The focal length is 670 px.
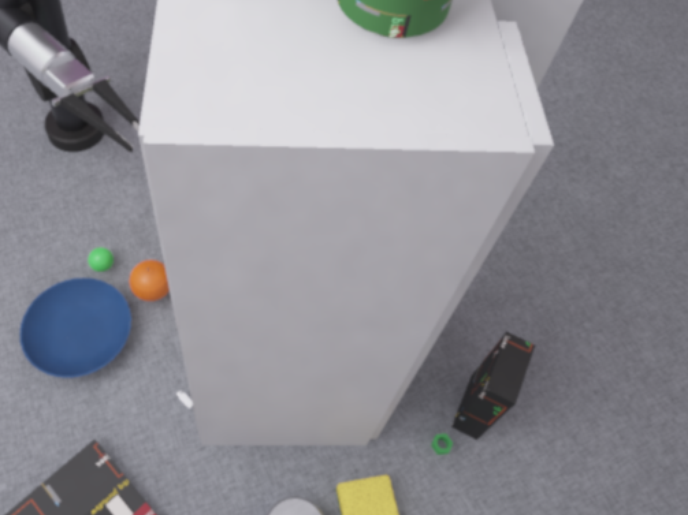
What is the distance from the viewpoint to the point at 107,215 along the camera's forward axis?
1.13 meters

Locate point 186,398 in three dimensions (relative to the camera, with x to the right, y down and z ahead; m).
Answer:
(-0.232, 0.207, 0.983)

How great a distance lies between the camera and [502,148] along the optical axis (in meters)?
0.41

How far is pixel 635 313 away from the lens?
116.4 centimetres

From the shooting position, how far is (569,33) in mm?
1514

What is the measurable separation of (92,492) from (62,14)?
689mm

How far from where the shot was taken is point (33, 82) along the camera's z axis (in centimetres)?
106.7

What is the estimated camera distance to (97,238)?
1103mm

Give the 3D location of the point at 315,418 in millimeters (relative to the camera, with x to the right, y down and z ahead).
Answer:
(-38, 206, 871)

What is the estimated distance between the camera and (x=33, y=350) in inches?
38.36

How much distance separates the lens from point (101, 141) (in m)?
1.21

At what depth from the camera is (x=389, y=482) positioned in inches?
37.27

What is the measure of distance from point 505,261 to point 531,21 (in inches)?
24.52

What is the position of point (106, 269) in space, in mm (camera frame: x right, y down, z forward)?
(-385, 20, 1057)
